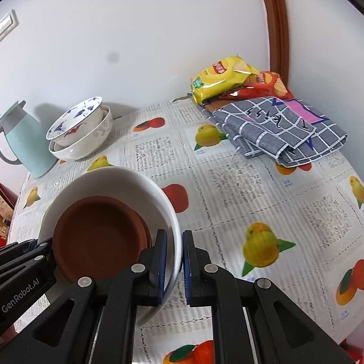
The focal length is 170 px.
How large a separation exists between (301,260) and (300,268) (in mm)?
11

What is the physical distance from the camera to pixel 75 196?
127mm

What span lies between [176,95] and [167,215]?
495 millimetres

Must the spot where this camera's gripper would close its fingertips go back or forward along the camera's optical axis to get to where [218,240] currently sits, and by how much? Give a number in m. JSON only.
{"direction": "forward", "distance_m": 0.091}

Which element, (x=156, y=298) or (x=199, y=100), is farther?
(x=199, y=100)

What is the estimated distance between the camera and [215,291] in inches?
2.48

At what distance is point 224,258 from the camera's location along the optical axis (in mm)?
201

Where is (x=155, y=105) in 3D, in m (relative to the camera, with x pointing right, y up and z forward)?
(-0.081, 0.238, 0.493)

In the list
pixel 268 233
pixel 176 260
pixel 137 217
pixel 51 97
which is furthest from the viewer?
pixel 51 97

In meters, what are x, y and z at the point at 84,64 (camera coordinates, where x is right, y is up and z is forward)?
(-0.269, 0.339, 0.346)

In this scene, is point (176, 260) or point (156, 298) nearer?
point (156, 298)

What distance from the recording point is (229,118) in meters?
0.298

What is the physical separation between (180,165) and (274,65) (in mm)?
538

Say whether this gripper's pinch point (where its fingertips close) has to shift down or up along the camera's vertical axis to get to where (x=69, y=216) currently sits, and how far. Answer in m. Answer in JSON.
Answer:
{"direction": "up", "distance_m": 0.018}

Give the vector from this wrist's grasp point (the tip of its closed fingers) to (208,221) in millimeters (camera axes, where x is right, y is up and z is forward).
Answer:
(42, -12, 110)

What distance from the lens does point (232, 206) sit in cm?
24.5

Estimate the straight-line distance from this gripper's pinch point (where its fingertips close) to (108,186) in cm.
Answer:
6.8

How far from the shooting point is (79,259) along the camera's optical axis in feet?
0.344

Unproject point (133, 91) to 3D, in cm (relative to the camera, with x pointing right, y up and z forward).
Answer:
(-14.3, 27.8, 45.8)

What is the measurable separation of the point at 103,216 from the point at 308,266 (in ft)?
0.824

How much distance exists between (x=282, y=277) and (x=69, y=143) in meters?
0.474

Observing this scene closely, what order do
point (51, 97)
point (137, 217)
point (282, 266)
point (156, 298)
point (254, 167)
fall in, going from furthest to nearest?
point (51, 97), point (254, 167), point (282, 266), point (137, 217), point (156, 298)

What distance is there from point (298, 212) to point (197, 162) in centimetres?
19.1

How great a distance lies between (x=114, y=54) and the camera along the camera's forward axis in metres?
0.357

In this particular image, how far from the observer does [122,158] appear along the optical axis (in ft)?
1.145

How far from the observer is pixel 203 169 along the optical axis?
29.6 cm

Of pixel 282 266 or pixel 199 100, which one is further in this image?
pixel 199 100
